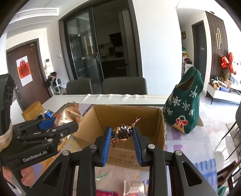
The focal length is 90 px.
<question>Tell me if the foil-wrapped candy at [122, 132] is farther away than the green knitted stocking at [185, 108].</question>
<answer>no</answer>
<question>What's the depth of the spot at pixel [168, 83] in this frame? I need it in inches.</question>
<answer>Around 49.6 inches.</answer>
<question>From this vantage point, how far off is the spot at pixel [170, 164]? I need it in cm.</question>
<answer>6.1 centimetres, roughly.</answer>
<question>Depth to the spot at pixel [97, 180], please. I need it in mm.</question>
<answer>Looks like 218 millimetres.</answer>
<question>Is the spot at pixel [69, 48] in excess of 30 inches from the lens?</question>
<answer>yes</answer>
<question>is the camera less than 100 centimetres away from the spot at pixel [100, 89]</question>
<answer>no</answer>
